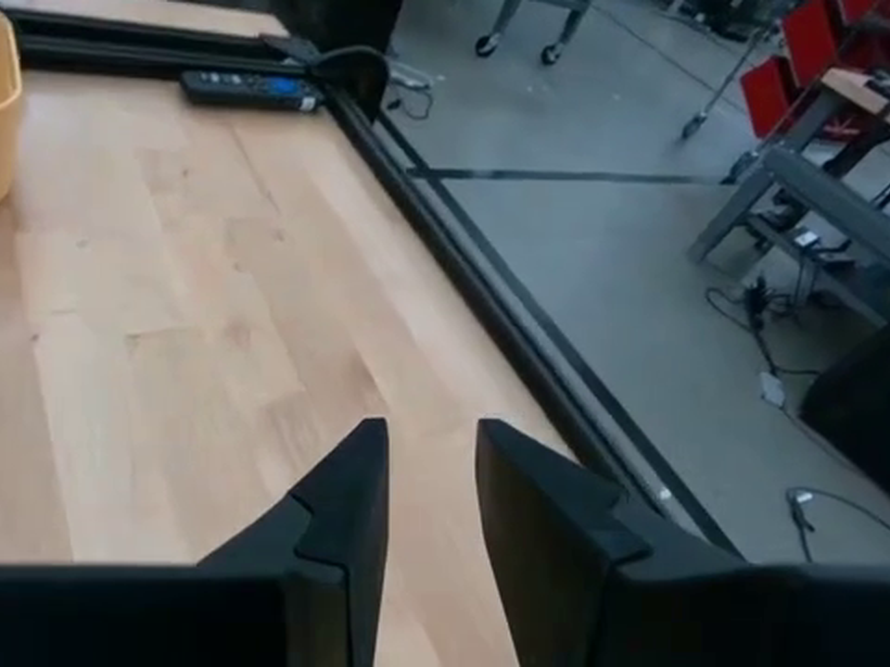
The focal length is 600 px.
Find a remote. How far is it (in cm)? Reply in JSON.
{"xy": [223, 89], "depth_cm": 54.5}
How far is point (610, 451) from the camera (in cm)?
38.9
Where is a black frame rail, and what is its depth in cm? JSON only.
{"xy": [75, 45], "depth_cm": 51.8}
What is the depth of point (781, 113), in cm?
314.4
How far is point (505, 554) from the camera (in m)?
0.09
